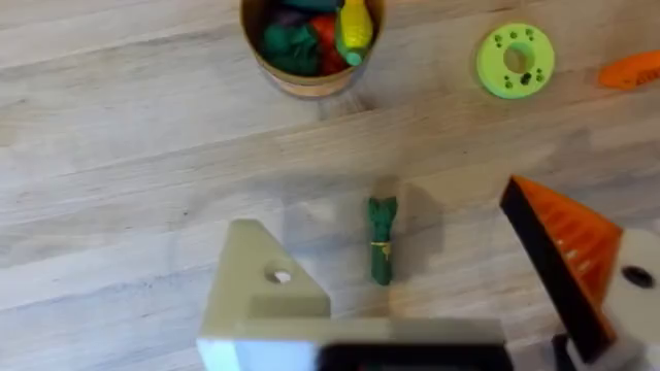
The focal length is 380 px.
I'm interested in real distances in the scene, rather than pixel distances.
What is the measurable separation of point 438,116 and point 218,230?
0.308m

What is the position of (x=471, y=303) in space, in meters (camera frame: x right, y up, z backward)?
(0.173, -0.137, -0.449)

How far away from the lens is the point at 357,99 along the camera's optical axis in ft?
1.566

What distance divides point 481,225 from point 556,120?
0.171 m

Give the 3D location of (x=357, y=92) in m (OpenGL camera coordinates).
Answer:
(0.039, 0.124, -0.479)

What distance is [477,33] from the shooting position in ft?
1.623

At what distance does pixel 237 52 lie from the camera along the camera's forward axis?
482 millimetres

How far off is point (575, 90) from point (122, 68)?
584 mm

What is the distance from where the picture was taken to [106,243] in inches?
17.47

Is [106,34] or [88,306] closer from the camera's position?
[88,306]

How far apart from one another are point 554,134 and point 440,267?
0.743 ft

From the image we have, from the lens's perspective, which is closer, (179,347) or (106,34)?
(179,347)

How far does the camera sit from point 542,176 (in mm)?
472

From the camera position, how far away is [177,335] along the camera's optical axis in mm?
433

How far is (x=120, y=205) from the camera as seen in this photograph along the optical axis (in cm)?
45.1

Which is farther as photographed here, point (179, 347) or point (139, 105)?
point (139, 105)

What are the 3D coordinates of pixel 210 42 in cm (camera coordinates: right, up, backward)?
(-14.9, 18.8, -48.3)

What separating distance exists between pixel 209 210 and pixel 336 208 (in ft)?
0.502

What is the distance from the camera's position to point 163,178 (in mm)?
456

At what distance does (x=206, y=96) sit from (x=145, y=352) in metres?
0.312

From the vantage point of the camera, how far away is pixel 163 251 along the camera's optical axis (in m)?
0.444
